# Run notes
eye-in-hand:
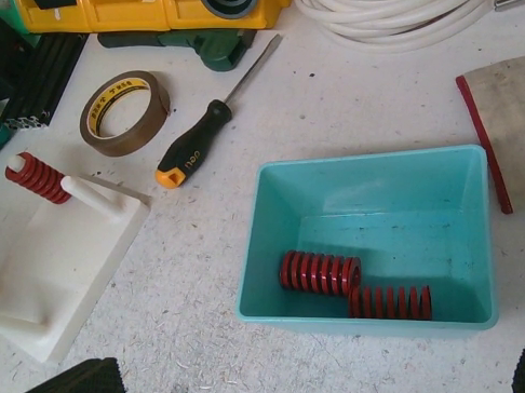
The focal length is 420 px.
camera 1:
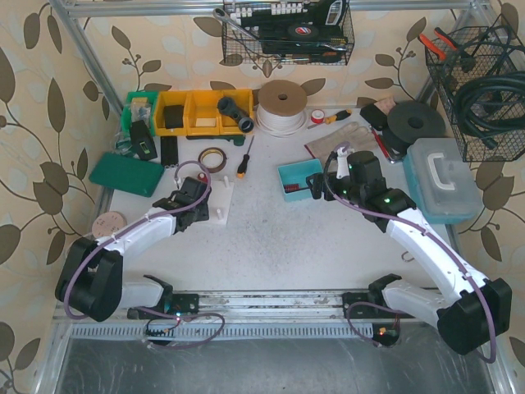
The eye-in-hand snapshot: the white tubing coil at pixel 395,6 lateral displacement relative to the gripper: right: 69 mm
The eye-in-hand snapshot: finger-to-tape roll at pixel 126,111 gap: 447 mm
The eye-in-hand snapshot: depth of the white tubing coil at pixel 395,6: 355 mm
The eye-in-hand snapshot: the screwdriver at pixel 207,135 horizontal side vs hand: left
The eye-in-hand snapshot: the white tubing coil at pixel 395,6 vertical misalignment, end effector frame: up: 83 mm
